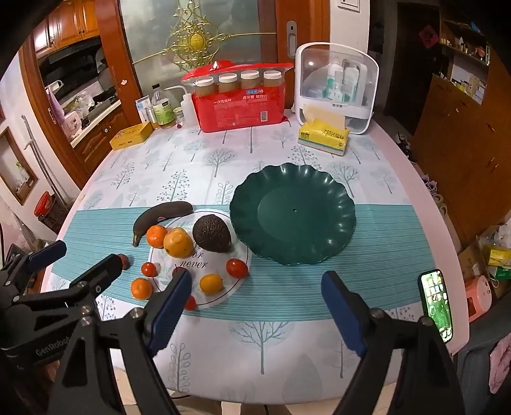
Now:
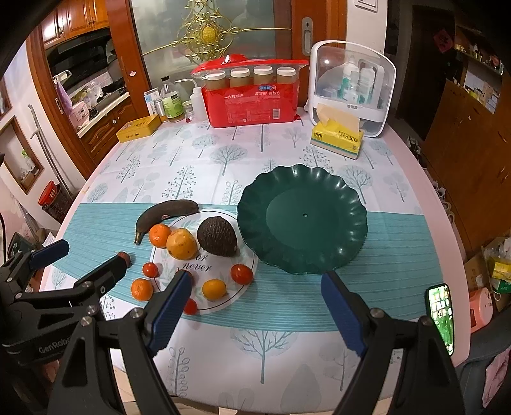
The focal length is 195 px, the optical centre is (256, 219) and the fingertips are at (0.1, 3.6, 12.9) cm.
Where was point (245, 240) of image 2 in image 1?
[238, 236]
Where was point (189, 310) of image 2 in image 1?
[188, 306]
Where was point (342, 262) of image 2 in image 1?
[332, 253]
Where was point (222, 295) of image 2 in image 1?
[219, 290]
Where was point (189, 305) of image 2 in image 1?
[189, 303]
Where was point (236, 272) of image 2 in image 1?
[231, 266]
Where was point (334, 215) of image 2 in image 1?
[323, 209]
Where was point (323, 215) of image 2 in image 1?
[312, 209]
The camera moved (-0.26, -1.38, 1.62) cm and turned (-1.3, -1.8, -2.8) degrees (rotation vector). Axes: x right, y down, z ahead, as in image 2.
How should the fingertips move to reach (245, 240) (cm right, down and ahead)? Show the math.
In image 1: (238, 236)
Lens distortion: small
Corrected for the turn = (238, 236) rotated by (1.3, 1.8, 2.8) degrees = (243, 231)
Disparity in y = 231 - 240 = -9 px, too small to triangulate
Depth ~ 31.0 cm
Right of the camera = (x - centre x) * depth / focal length = (245 - 256) * 31.0 / 195 = -1.7 cm
Down from the camera = (y - centre y) * depth / focal length = (240 - 219) * 31.0 / 195 = 3.3 cm
Offset = (right, down, depth) - fingertips = (-1.7, 3.3, 31.0) - (0.1, 3.6, 12.9) = (-1.8, -0.3, 18.1) cm
Would the fingertips close on that exact spot? no
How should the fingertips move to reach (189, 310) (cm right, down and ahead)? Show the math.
In image 1: (188, 306)
Lens distortion: too large to triangulate
Depth ~ 25.7 cm
Right of the camera ~ -10.0 cm
Down from the camera ~ 13.5 cm
Offset = (right, down, depth) - fingertips = (-10.0, 13.5, 25.7) - (0.1, 3.6, 12.9) = (-10.1, 9.9, 12.8) cm
Would the fingertips close on that exact spot? no
